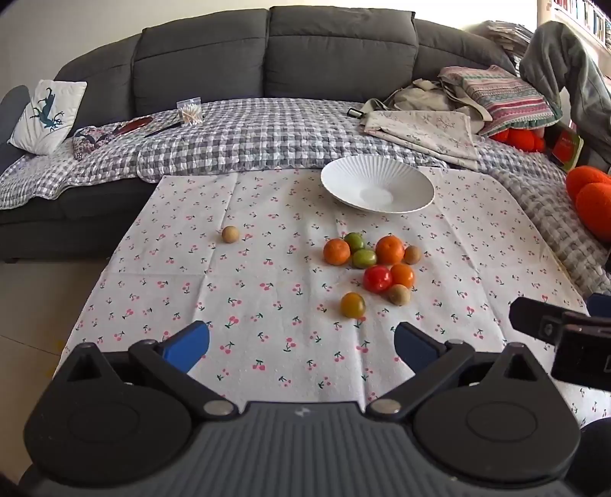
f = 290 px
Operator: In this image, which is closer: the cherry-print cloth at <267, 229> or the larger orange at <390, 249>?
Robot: The larger orange
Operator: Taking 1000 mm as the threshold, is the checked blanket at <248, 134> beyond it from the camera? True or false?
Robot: False
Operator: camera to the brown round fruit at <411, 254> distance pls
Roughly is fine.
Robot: Roughly 387 mm
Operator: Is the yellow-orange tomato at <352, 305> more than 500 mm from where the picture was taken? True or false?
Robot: False
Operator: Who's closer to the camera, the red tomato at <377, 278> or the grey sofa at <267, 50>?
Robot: The red tomato
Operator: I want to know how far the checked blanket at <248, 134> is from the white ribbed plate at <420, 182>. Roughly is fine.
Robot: Roughly 398 mm
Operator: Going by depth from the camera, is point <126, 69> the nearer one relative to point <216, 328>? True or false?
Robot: False
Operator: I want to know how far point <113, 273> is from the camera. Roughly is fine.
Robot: Roughly 387 mm
